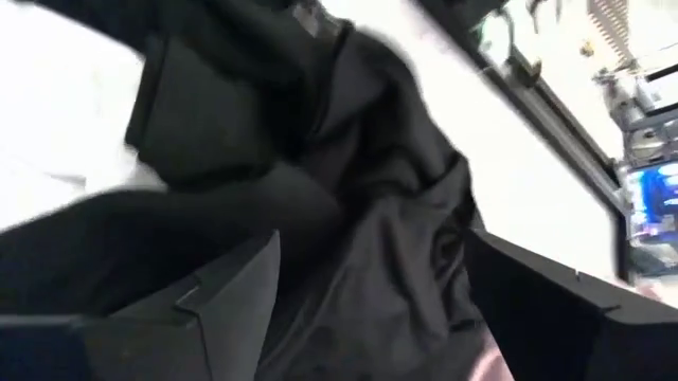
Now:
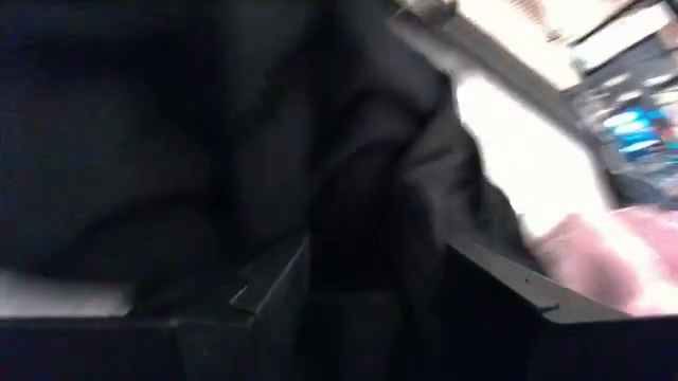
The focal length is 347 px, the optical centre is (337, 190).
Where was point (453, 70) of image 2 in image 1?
hidden
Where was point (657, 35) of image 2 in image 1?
out of view
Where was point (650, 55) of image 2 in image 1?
out of view
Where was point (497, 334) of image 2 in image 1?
on the gripper
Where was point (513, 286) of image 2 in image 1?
on the gripper
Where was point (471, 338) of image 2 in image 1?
on the gripper
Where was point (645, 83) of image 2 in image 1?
out of view
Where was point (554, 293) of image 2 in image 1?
on the gripper
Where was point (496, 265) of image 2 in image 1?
on the gripper
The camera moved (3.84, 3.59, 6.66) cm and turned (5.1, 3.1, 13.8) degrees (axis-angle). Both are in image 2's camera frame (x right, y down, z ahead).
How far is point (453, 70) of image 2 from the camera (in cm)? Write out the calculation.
In image 1: hidden, so can't triangulate
Depth ≈ 31.3 cm
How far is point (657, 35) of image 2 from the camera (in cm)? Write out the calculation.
In image 1: out of view, so can't triangulate
Depth ≈ 285.3 cm
